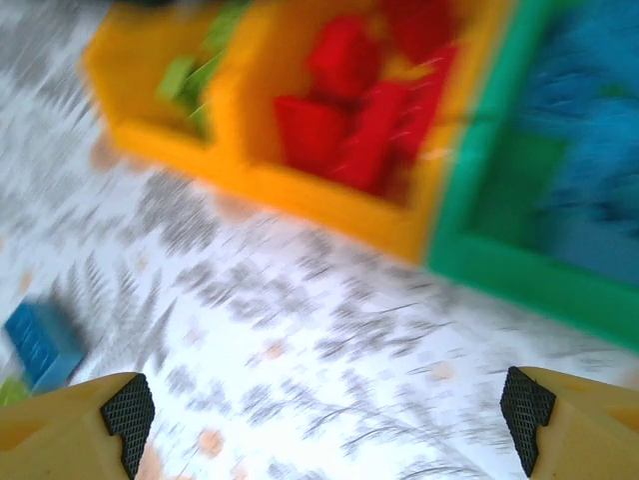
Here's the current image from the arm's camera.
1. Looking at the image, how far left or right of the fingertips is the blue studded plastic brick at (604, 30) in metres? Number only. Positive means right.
0.134
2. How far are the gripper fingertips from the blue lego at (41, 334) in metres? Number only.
0.277
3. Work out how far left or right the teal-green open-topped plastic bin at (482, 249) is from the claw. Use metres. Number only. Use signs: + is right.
0.069
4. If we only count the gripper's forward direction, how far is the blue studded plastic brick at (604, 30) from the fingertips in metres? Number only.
0.137
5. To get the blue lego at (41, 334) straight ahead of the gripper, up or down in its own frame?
down
